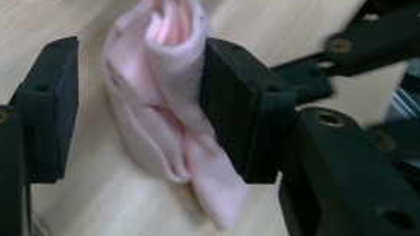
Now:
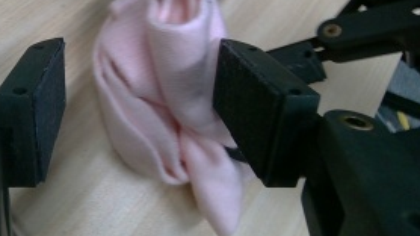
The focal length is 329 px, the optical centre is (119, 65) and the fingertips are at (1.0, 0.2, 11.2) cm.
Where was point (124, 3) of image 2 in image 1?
[127, 12]
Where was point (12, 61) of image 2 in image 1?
[28, 66]
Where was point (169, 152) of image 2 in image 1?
[173, 152]
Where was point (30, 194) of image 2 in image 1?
[51, 192]
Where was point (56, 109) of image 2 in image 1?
[72, 108]
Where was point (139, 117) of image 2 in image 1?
[146, 118]
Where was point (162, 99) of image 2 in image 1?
[164, 101]
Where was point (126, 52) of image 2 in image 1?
[130, 57]
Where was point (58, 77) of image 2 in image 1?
[74, 76]
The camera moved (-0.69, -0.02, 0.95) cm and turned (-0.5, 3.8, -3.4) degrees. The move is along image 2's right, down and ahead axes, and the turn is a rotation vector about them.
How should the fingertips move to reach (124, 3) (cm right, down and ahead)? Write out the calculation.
Match in image 1: (127, 12)
Lens distortion: small, but the point shifts too little to triangulate reliably
Depth ≈ 13.2 cm
Right of the camera = (x − centre x) × depth ÷ focal length = (124 − 119) × 13.2 ÷ 329 = 0.2 cm
Down from the camera = (y − centre y) × depth ÷ focal length = (3 − 65) × 13.2 ÷ 329 = -2.5 cm
Offset = (right, down, depth) − fingertips = (0.2, -2.5, 13.2) − (1.0, 0.2, 11.2) = (-0.8, -2.7, 2.0) cm
Between the fingers? no
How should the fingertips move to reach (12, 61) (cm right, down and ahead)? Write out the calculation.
Match in image 1: (28, 66)
Lens distortion: small
With the camera's turn undone = (28, 66) rotated by (0.5, -3.8, 3.4) degrees = (4, 57)
Shift in x = 4 − 12 = -8 px, too small to triangulate
Depth ≈ 12.3 cm
Right of the camera = (x − centre x) × depth ÷ focal length = (12 − 119) × 12.3 ÷ 329 = -4.0 cm
Down from the camera = (y − centre y) × depth ÷ focal length = (61 − 65) × 12.3 ÷ 329 = -0.1 cm
Offset = (right, down, depth) − fingertips = (-4.0, -0.1, 12.3) − (1.0, 0.2, 11.2) = (-5.0, -0.3, 1.1) cm
Between the fingers? maybe
